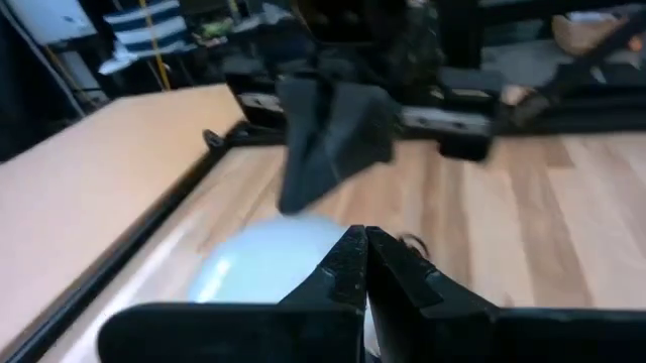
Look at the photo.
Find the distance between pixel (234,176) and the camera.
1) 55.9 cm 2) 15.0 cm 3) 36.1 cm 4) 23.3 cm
1
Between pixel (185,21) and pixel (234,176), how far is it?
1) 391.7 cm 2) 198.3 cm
2
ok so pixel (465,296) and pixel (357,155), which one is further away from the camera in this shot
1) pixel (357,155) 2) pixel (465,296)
1
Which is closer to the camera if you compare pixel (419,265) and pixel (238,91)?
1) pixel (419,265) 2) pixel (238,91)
1
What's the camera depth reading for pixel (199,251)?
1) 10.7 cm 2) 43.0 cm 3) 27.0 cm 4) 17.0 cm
2
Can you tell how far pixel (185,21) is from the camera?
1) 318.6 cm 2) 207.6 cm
2
